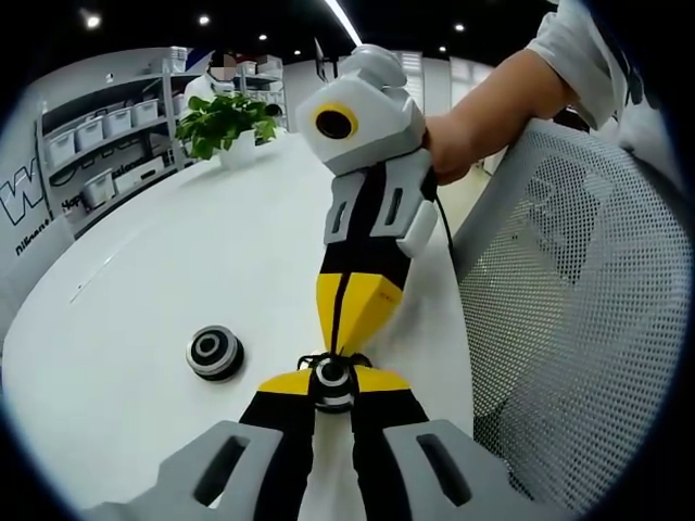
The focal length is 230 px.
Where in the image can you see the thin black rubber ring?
(327, 359)

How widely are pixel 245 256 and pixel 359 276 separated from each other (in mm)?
181

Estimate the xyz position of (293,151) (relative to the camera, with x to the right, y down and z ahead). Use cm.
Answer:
(-20.1, -46.6, 84.8)

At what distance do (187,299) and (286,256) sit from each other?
120 mm

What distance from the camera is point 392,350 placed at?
154 millimetres

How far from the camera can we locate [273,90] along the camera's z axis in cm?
327.1

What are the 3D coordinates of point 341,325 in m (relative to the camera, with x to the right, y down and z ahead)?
(-0.001, 0.032, 0.120)

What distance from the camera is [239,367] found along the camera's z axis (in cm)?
14.0

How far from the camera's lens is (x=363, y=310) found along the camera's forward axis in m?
0.114

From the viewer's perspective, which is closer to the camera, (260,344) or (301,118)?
(301,118)

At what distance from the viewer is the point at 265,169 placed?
23.77 inches

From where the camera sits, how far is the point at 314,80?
4.100 metres

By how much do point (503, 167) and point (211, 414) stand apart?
34.5cm

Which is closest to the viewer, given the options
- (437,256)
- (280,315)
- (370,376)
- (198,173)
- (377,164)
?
(370,376)

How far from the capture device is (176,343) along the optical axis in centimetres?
15.4

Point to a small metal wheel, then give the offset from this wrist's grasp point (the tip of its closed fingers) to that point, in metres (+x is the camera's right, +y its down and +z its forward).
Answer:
(333,389), offset (-0.008, 0.011, 0.001)

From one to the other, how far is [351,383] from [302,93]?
19.679ft

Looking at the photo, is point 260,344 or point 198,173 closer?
point 260,344

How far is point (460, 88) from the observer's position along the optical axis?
11.751 feet
